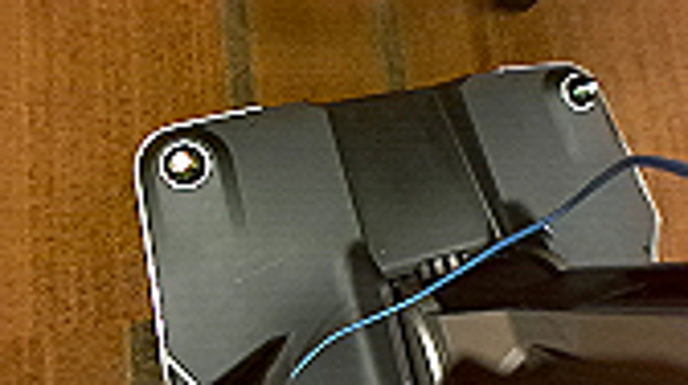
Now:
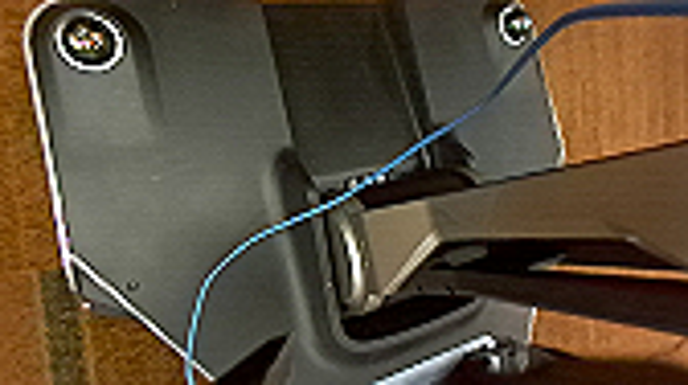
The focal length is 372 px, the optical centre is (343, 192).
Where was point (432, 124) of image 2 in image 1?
[501, 203]
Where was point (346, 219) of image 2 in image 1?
[420, 316]
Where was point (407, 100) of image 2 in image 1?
[471, 178]
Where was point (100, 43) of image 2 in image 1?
[193, 165]
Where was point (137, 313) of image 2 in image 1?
out of view
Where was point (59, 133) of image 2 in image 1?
[161, 244]
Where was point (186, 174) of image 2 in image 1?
[265, 274]
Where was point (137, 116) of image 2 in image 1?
[223, 224]
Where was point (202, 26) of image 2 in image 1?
[276, 136]
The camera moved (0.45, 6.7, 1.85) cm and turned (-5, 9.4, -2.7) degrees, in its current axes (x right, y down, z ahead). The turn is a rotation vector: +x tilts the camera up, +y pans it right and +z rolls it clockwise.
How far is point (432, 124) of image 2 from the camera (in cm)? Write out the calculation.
In image 1: (501, 203)
Lens distortion: small
Corrected for the turn = (501, 203) rotated by (5, -9.4, 2.7) degrees = (433, 176)
Disparity in y = 176 - 124 = 52 px
Pixels from centre = 176 - 192 = -16 px
Depth = (focal length * move down - pixels from centre * move ahead) / disparity = (372 * 6.7 - (-16) * 1.85) / 52 = (2492.4 - (-29.6)) / 52 = 2522 / 52 = 48.5 cm
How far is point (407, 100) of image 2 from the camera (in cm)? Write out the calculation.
In image 1: (471, 178)
Lens distortion: small
Corrected for the turn = (471, 178) rotated by (5, -9.4, 2.7) degrees = (408, 151)
Disparity in y = 151 - 100 = 51 px
Pixels from centre = 151 - 192 = -41 px
Depth = (focal length * move down - pixels from centre * move ahead) / disparity = (372 * 6.7 - (-41) * 1.85) / 51 = (2492.4 - (-75.85)) / 51 = 2568.25 / 51 = 50.4 cm
